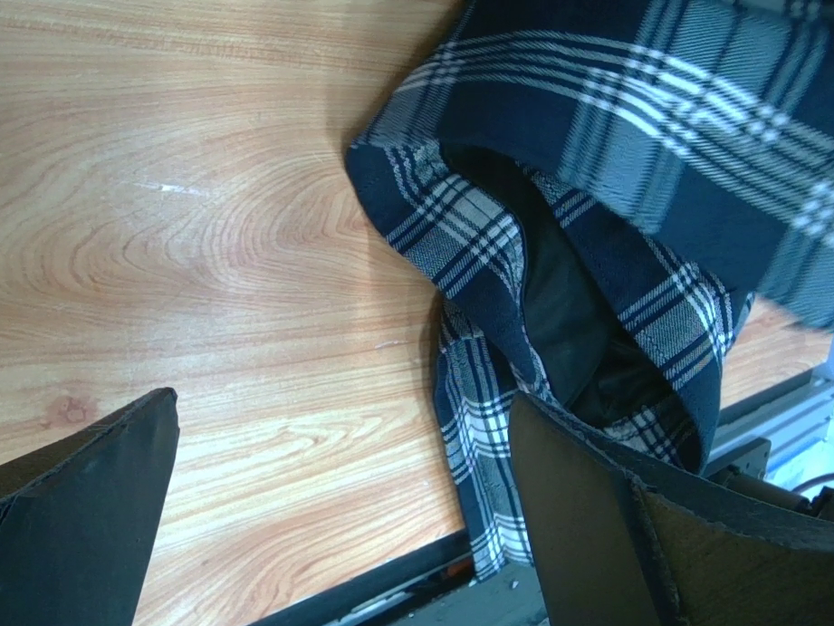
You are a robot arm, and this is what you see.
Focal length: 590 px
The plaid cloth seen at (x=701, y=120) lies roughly 15 cm from the fingertips.
